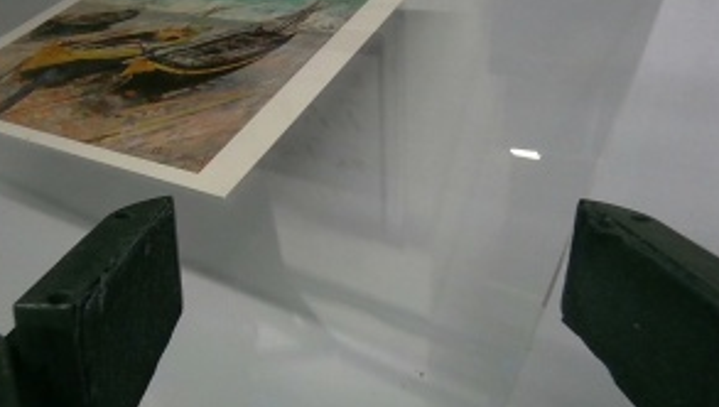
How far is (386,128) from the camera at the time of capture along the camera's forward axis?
191 millimetres

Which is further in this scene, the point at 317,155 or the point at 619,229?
the point at 317,155

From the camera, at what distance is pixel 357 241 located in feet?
0.56

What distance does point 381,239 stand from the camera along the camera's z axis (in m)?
0.17

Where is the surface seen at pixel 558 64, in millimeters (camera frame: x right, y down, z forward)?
(67, -47, 185)

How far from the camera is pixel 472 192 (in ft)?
0.56

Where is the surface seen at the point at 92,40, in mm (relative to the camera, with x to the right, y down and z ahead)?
(-113, -69, 217)

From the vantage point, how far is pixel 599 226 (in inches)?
3.87

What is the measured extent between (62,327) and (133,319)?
0.60 inches

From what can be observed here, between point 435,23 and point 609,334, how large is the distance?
15.0cm

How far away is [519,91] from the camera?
0.604 ft

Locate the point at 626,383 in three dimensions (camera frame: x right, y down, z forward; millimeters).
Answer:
(45, 31, 94)

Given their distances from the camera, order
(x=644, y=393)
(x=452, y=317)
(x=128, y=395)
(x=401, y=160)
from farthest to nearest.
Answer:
1. (x=401, y=160)
2. (x=452, y=317)
3. (x=644, y=393)
4. (x=128, y=395)

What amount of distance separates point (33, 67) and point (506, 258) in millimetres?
197

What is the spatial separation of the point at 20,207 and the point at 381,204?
0.17 metres

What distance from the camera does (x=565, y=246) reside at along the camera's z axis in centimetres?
15.2

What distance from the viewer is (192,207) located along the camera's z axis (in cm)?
19.6

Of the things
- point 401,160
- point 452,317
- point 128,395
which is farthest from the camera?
point 401,160

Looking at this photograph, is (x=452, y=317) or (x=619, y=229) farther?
(x=452, y=317)

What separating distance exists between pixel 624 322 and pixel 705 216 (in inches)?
2.82

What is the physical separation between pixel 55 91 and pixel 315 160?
0.10 metres

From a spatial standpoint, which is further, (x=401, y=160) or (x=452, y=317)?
(x=401, y=160)

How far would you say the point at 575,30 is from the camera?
0.627ft
